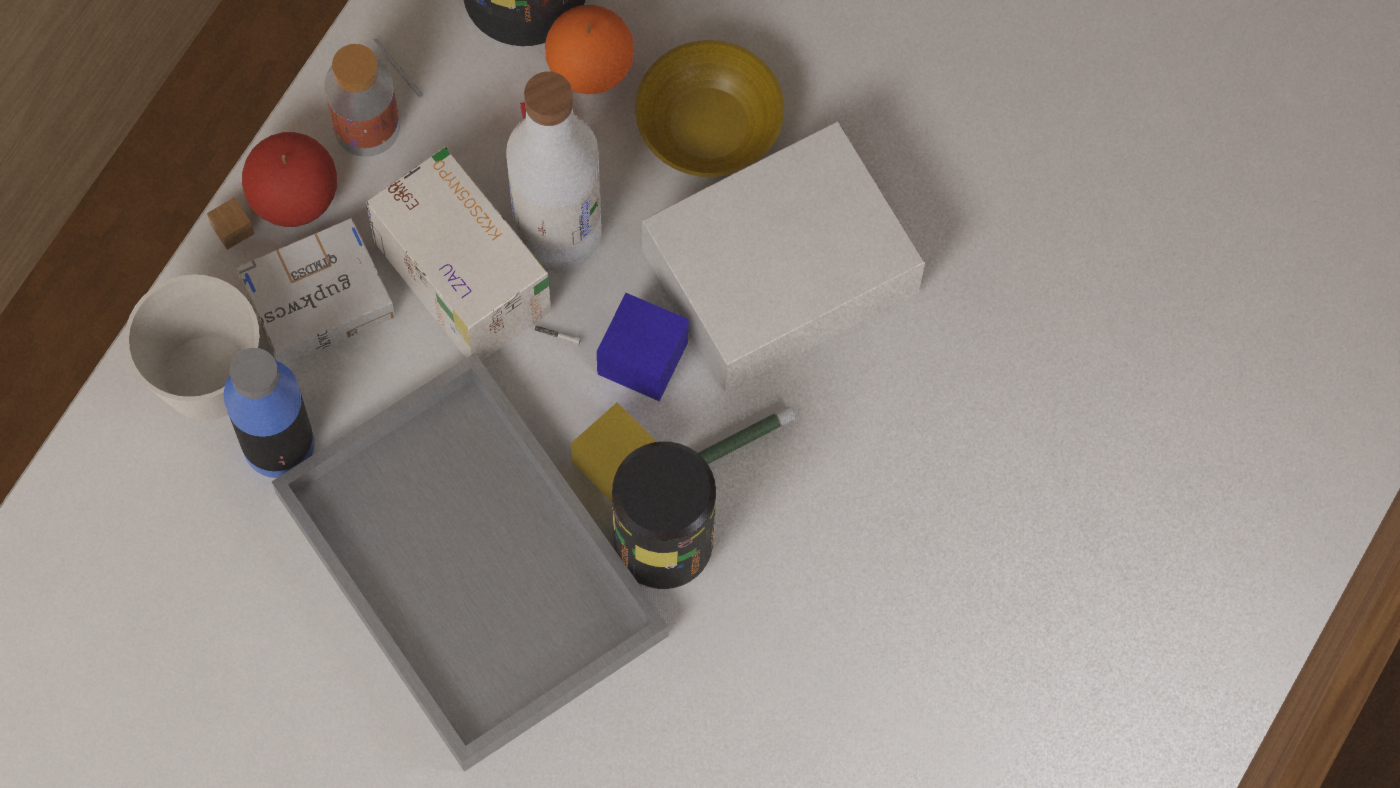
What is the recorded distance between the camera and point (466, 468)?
88.12 inches

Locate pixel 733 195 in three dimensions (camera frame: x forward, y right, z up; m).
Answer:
(2.247, 0.023, 0.134)

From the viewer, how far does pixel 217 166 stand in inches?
116.76

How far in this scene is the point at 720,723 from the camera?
2.187 m

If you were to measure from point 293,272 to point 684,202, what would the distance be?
10.60 inches

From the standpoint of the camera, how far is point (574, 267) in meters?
2.288

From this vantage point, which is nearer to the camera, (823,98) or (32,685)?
(32,685)

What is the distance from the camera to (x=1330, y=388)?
226.8 centimetres

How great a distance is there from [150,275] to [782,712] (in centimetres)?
96.8

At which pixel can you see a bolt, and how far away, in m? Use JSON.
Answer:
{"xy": [559, 335], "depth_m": 2.268}

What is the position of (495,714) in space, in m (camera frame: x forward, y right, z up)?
(2.183, -0.134, -0.210)

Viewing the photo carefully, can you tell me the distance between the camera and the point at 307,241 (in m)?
2.262

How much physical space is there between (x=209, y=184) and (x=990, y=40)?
887 millimetres

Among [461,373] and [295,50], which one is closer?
[461,373]

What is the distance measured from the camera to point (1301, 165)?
7.617 feet

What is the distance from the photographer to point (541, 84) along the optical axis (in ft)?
6.830

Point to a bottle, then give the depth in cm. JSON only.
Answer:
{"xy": [267, 413], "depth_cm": 212.8}

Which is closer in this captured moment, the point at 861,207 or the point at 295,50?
the point at 861,207

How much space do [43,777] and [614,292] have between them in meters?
0.501
